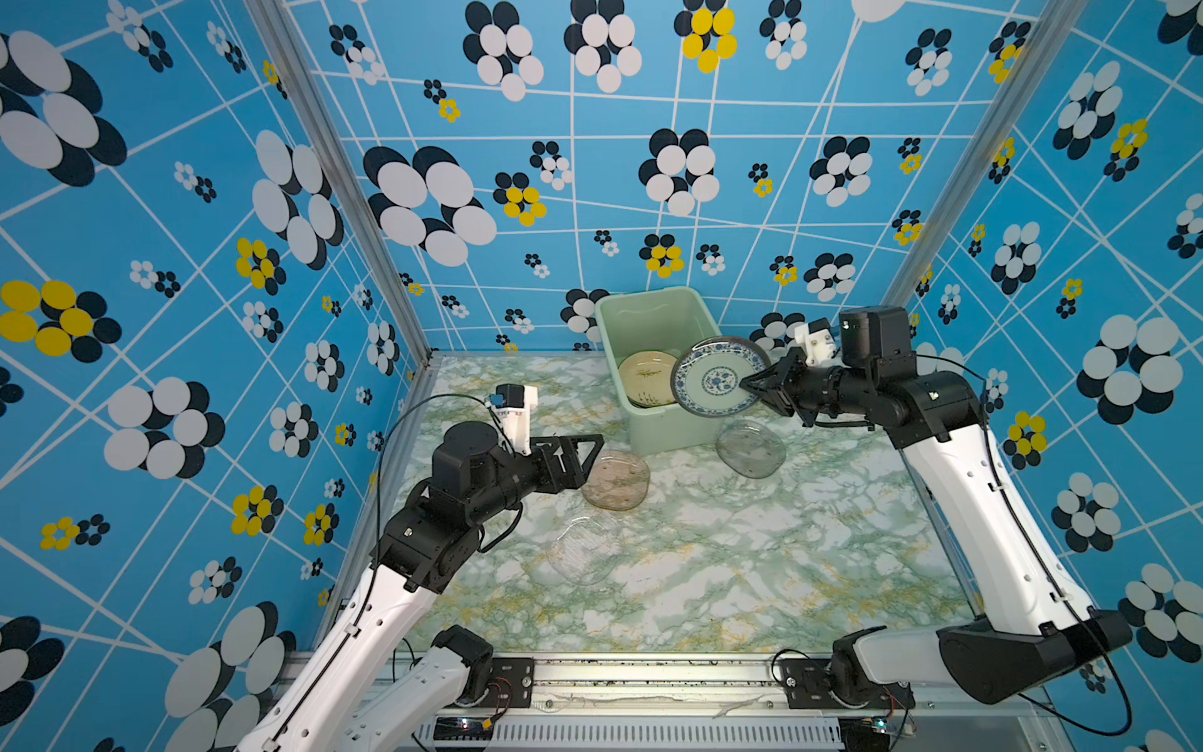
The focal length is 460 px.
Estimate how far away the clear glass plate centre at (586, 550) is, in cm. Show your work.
Real size ≈ 12.4 cm
Endpoints: (564, 528), (609, 573)
Size in pixels = √((609 - 564)² + (573 - 528)²) = 64 px
Depth = focal length · real size / size in pixels = 460 · 12.4 / 64 = 89.1 cm
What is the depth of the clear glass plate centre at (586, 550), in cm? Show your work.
Real size ≈ 12.4 cm
Endpoints: (563, 574), (610, 527)
Size in pixels = √((610 - 563)² + (574 - 527)²) = 66 px
Depth = focal length · real size / size in pixels = 460 · 12.4 / 66 = 86.4 cm
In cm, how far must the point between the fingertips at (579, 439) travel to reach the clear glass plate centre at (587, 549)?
32.8
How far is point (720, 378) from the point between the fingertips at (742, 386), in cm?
3.6
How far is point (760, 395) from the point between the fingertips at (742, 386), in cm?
5.9
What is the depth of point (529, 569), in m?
0.876
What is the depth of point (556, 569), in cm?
86.3
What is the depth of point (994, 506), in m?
0.416
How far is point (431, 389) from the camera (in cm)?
116.6
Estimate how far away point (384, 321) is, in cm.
107.7
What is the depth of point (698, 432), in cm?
102.4
